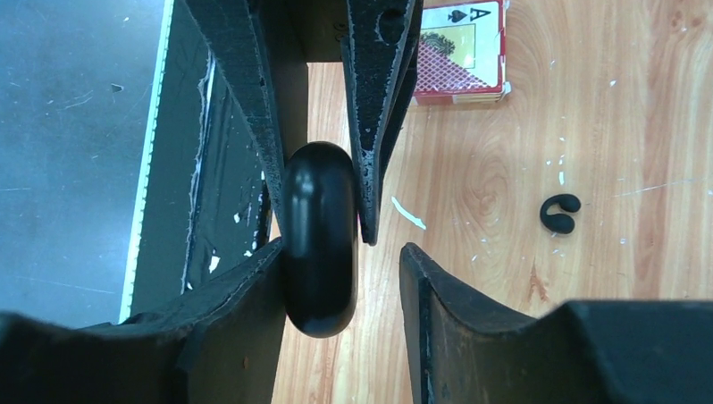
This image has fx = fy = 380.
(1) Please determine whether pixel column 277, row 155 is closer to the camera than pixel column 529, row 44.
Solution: yes
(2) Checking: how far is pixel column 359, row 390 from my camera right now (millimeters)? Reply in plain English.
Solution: 284mm or so.
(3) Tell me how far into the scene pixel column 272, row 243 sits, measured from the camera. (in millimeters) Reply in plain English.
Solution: I'd estimate 142mm.
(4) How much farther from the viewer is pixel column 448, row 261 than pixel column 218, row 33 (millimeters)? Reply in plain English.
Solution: It's 164mm farther away.
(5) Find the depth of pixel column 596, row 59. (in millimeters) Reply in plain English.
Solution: Around 253mm.
